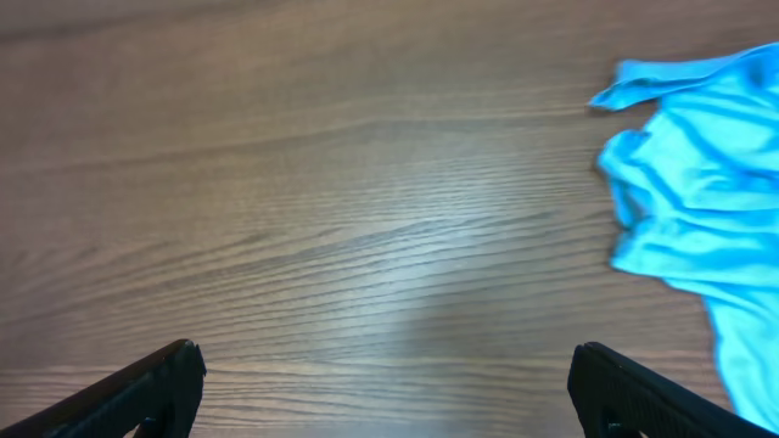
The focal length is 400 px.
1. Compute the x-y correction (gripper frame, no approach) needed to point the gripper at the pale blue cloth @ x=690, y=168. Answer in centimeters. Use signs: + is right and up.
25.1, -2.7
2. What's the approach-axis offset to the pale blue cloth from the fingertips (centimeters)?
24.2
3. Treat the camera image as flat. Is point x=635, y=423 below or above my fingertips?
below
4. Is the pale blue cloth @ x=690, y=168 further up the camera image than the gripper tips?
yes
